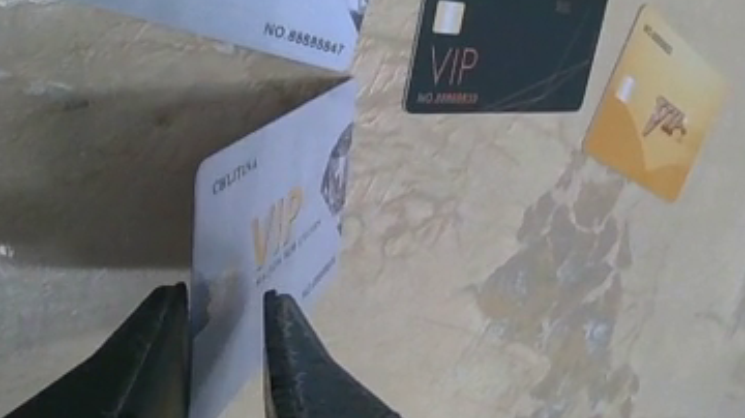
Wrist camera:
Prompt: To place the silver card at <276, 218> at the black card at <510, 11>, which direction across the image would it travel, left or right?
Response: right

Prompt: With respect to the silver card at <276, 218>, what is the relative position of the smaller-looking gold card at <654, 104> along the camera's left/right, up/down and forward/back axes? (Unit: cm) A rough figure will do.
Response: 14 to the right, then 3 up, then 12 forward

Prompt: Quick check: if the gripper pushes 5 cm straight ahead, do the fingertips stop short of the black card at <510, 11>? Answer yes or no.
Response: Yes.

Prompt: Vertical direction only, in the image: which way is the silver card at <276, 218> from the black card at <510, 11>, up or down?
Response: down

